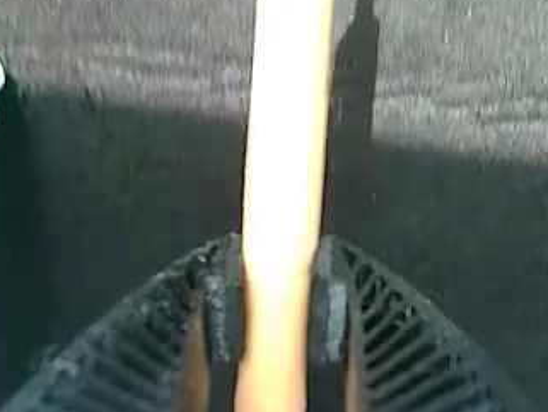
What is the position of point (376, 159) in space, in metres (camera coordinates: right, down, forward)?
(0.034, -0.015, 0.254)

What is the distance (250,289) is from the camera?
140mm

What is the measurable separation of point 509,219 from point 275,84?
146 mm

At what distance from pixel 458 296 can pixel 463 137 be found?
5.4cm

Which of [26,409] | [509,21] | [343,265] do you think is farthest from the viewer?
[509,21]

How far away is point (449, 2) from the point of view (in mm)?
241

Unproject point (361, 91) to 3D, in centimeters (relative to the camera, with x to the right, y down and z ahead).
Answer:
(2.8, -3.7, 24.7)

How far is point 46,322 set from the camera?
0.913ft

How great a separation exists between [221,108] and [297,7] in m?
0.128

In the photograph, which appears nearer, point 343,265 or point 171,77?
point 343,265

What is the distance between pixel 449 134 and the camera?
251 mm

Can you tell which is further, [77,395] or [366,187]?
[366,187]

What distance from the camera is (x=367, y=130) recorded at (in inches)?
9.85

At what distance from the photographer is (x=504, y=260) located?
257mm

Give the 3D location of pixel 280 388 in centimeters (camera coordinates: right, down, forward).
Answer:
(0.1, 3.3, 14.6)

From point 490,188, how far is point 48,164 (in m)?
0.148

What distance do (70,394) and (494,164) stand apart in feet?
0.606

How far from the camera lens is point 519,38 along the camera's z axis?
242 mm

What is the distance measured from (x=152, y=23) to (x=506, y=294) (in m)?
0.148

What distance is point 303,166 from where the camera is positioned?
13.6 centimetres

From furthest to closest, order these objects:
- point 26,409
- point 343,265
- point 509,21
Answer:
point 509,21 → point 343,265 → point 26,409

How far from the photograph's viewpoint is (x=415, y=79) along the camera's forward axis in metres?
0.248
